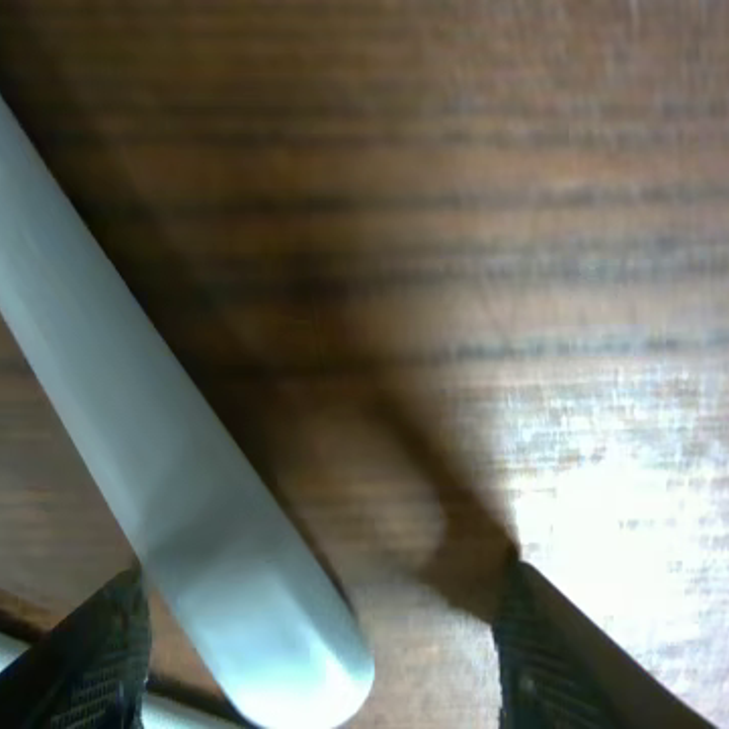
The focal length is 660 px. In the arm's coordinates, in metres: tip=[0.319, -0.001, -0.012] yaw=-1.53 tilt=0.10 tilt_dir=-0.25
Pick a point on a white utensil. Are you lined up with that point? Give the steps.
White utensil: pixel (235, 574)
Spot straight below the gripper: (302, 603)
Offset right in the image: about -0.010 m
Offset up in the image: about 0.009 m
Image right, in the arm's axes = (cos(yaw), sin(yaw)) = (cos(-1.53), sin(-1.53)) = (0.041, -0.999)
Image up, in the arm's axes = (-sin(yaw), cos(yaw)) = (0.999, 0.041)
Move = offset right * image right + offset up * image up = -0.010 * (0.041, -0.999) + 0.009 * (0.999, 0.041) = (0.009, 0.010) m
New position = tip + move = (0.319, -0.001) + (0.009, 0.010) = (0.328, 0.009) m
Distance to move = sqrt(0.009^2 + 0.010^2) = 0.013 m
Lined up (within 0.02 m)? 0.013 < 0.02, so yes
